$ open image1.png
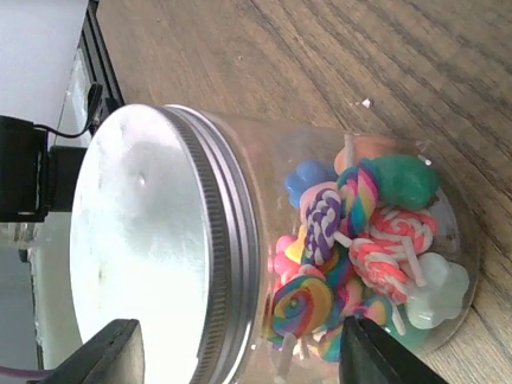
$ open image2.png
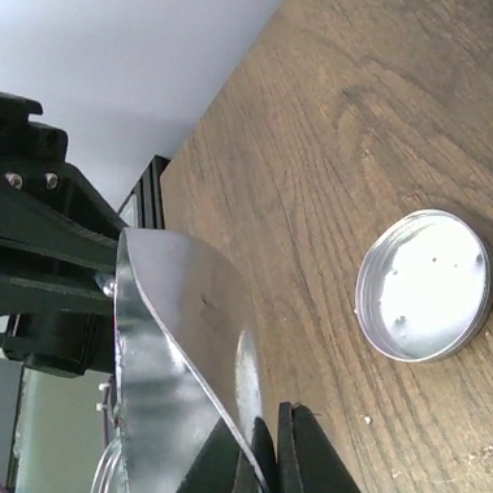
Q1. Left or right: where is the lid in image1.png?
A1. left

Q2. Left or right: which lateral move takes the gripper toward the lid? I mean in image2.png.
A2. right

